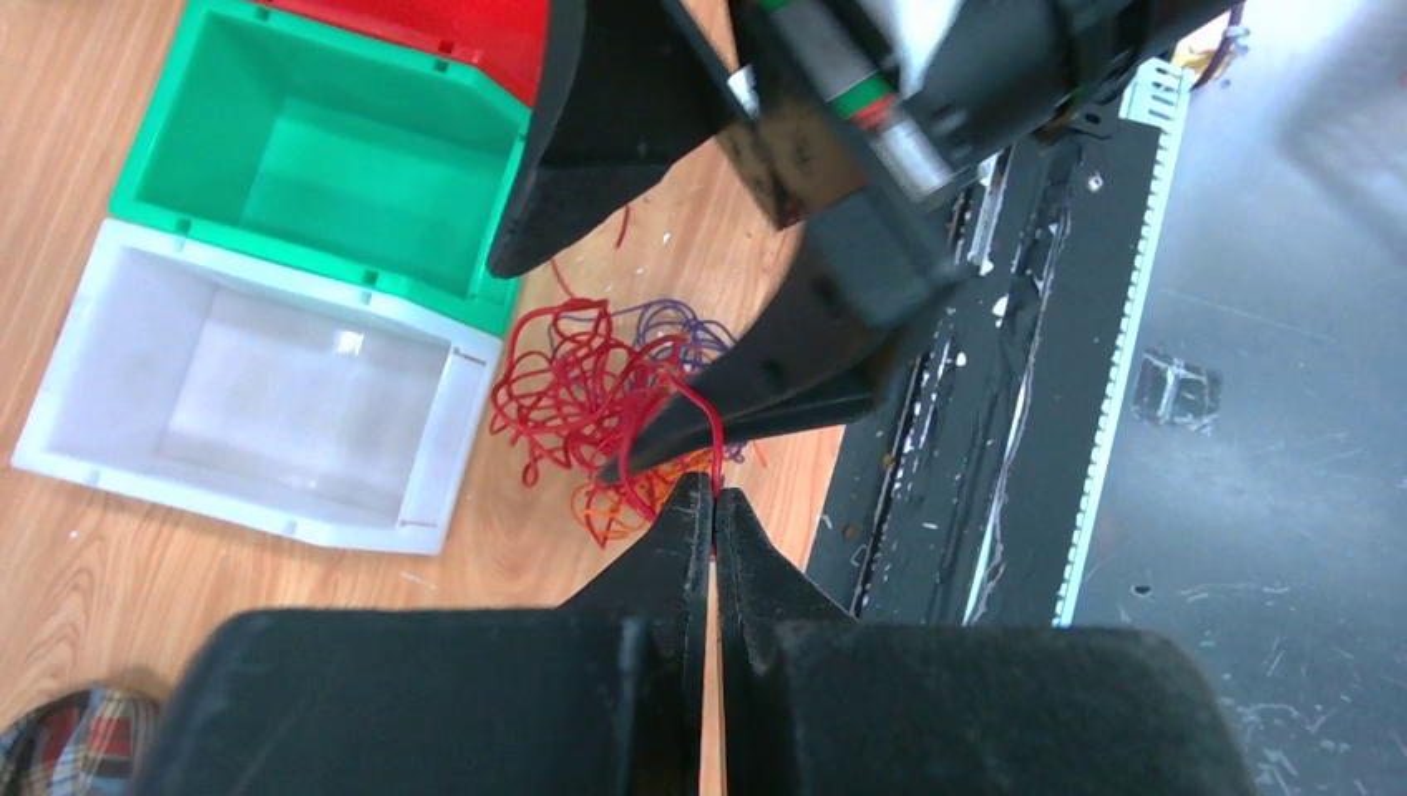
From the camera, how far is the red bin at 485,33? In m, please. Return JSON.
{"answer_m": 0.363}
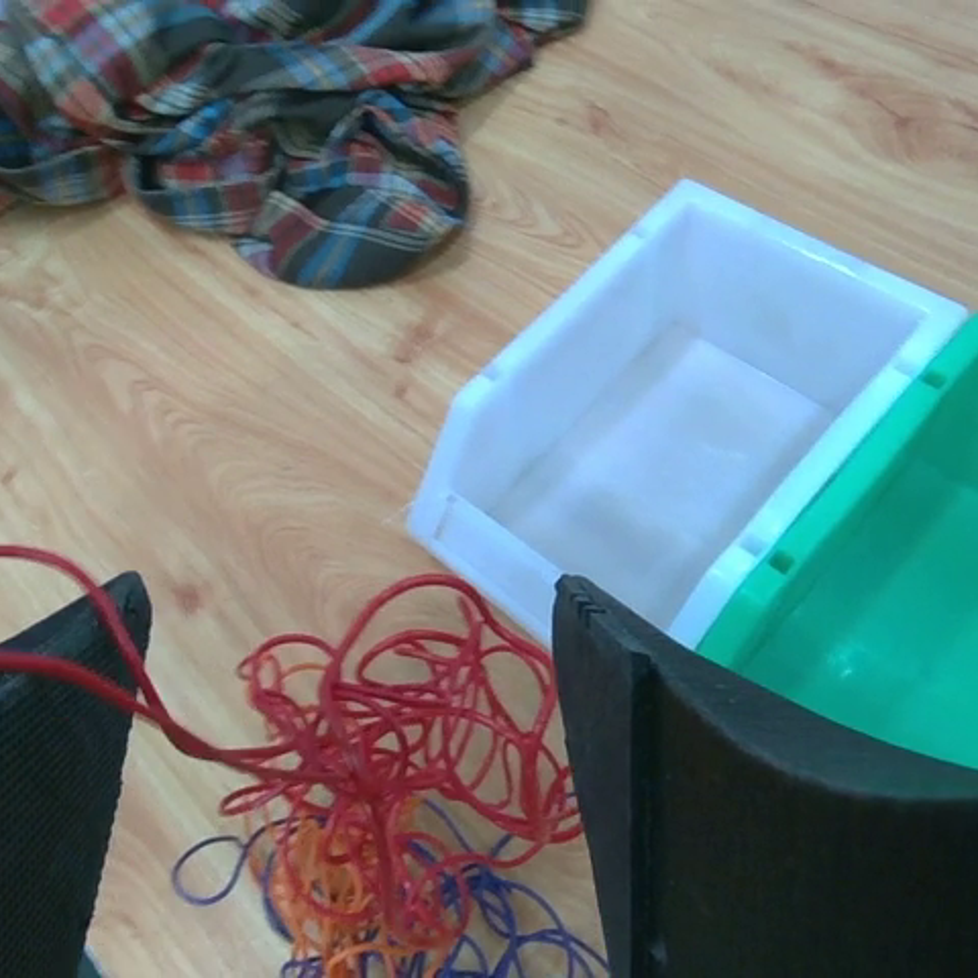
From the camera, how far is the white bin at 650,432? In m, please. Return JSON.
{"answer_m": 0.392}
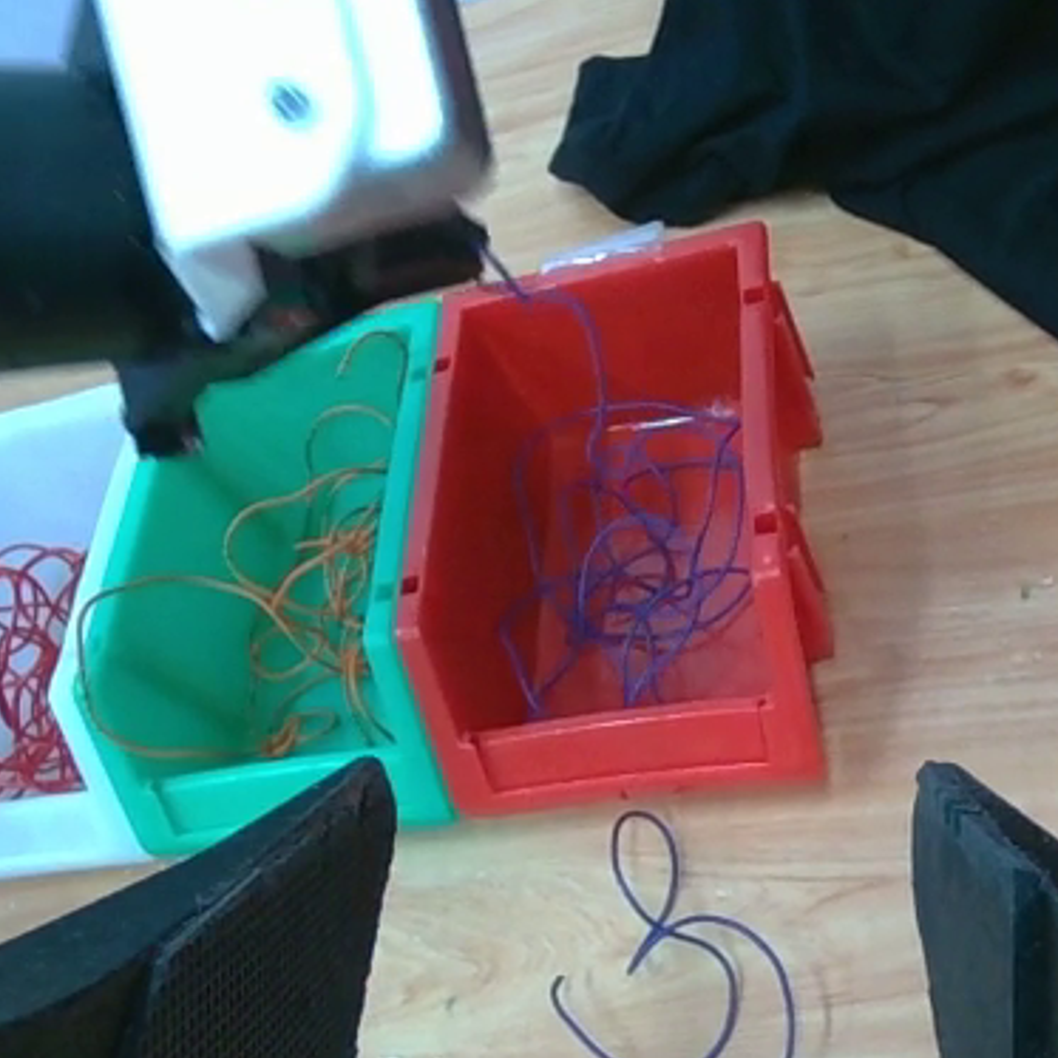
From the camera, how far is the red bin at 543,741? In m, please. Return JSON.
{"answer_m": 0.375}
